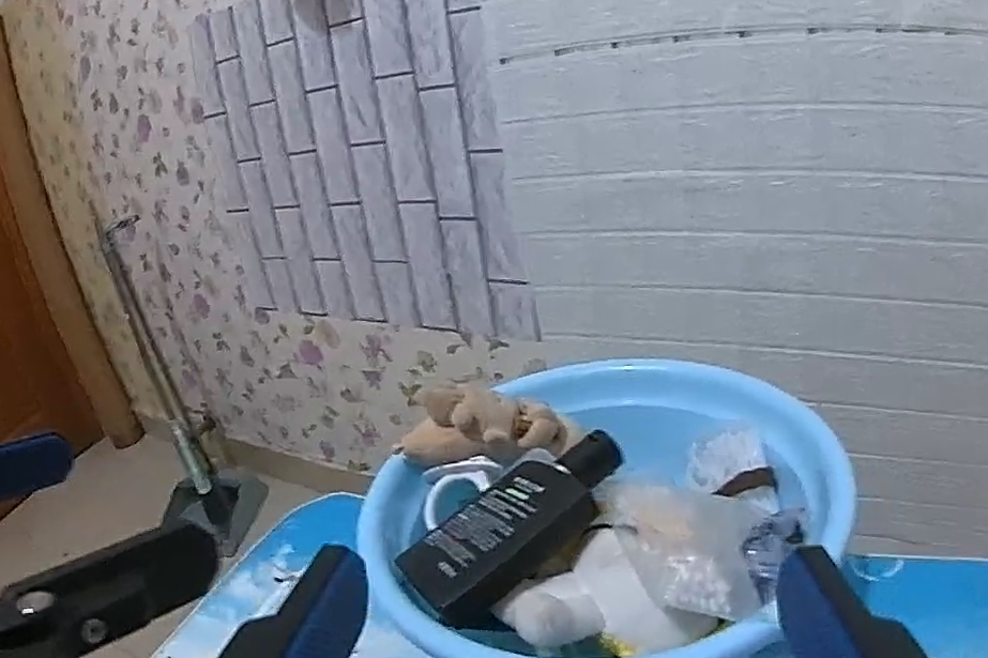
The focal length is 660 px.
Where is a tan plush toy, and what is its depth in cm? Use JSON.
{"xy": [470, 419], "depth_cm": 35.6}
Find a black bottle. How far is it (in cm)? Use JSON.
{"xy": [541, 506], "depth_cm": 29.5}
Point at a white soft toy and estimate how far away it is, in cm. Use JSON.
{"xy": [601, 598], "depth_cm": 27.6}
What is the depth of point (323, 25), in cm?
81.9
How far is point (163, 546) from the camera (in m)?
0.114
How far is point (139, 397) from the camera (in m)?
1.727
